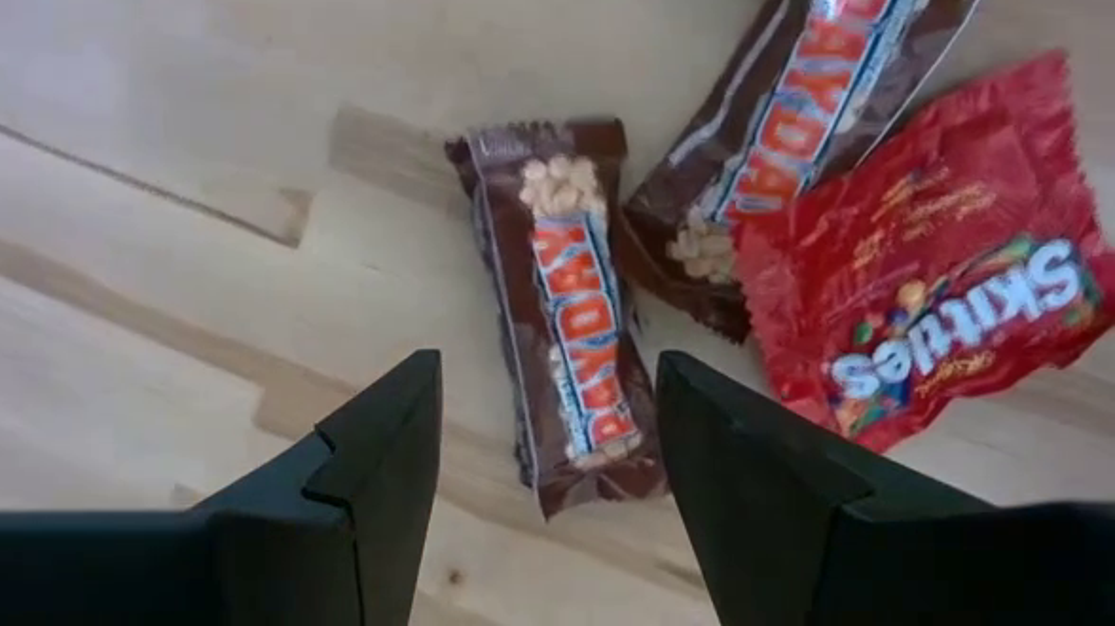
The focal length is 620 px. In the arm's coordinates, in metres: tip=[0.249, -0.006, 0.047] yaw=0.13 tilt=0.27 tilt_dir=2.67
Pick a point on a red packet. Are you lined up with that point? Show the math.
Red packet: pixel (935, 313)
Where the gripper would land: (584, 333)
Gap right in the picture: about 0.078 m
Gap up in the picture: about 0.005 m
Picture right, in the arm's axes = (cos(yaw), sin(yaw)) = (cos(0.13), sin(0.13)) = (0.992, 0.130)
Picture up, in the arm's axes = (-sin(yaw), cos(yaw)) = (-0.130, 0.992)
Move = gap right * picture right + gap up * picture up = 0.078 * (0.992, 0.130) + 0.005 * (-0.130, 0.992) = (0.077, 0.015) m
New position = tip + move = (0.249, -0.006) + (0.077, 0.015) = (0.326, 0.009) m
Distance to move = sqrt(0.077^2 + 0.015^2) = 0.078 m
Lined up (within 0.02 m)? 0.078 >= 0.02, so no
